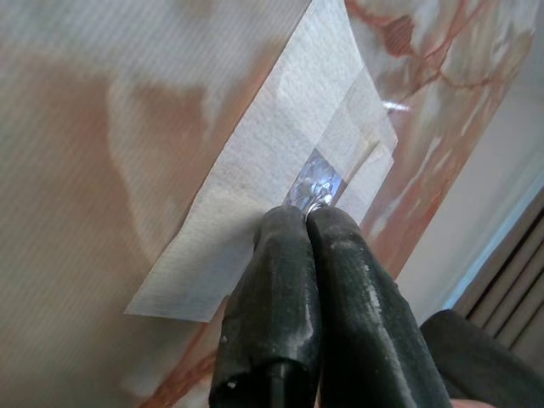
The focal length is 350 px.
(1) How far off is the small shiny metal hook seen at (314, 188) from whoever took this picture? [centimetres]
Solution: roughly 12.4 cm
(2) What's the range from the camera to the point at (74, 98)? [centimetres]
Solution: roughly 5.8 cm
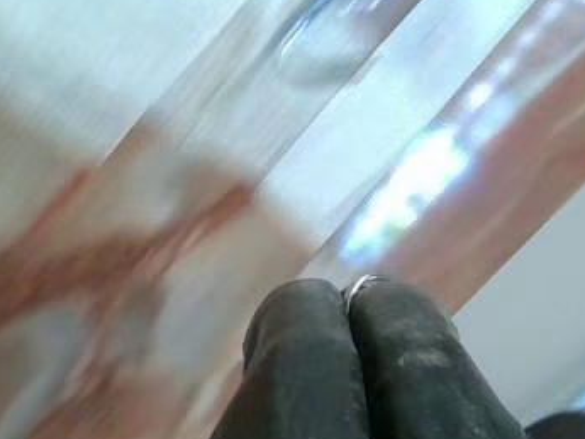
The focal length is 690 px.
(3) How far off is the point at (16, 329) from whoever took this picture? [centimetres]
Solution: roughly 11.7 cm
(4) What's the range from the camera to the point at (58, 317)? [centimetres]
Solution: roughly 12.2 cm
